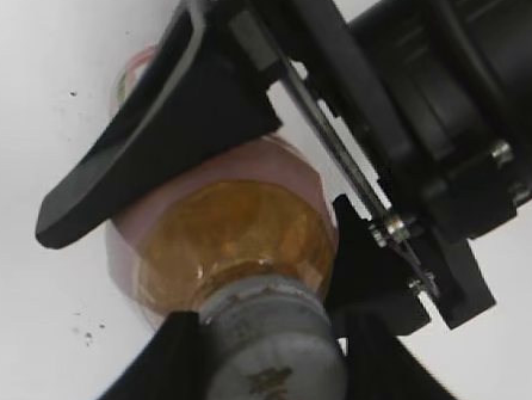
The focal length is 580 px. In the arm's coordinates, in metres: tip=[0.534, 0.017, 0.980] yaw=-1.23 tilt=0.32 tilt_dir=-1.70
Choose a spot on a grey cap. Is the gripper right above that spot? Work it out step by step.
Grey cap: at (272, 371)
Spot straight below the gripper: (275, 359)
Gap right in the image: about -0.004 m
Gap up in the image: about 0.009 m, after correcting for the viewing angle (in raw pixels, the point is below the landing spot)
Image right, in the arm's axes = (cos(yaw), sin(yaw)) = (cos(-1.23), sin(-1.23)) = (0.334, -0.942)
Image up, in the arm's axes = (-sin(yaw), cos(yaw)) = (0.942, 0.334)
Move = gap right * image right + gap up * image up = -0.004 * (0.334, -0.942) + 0.009 * (0.942, 0.334) = (0.007, 0.007) m
Goal = tip + move = (0.534, 0.017) + (0.007, 0.007) = (0.541, 0.024) m
Length of the move = sqrt(0.007^2 + 0.007^2) = 0.010 m
Lined up (within 0.02 m)? 0.010 < 0.02, so yes
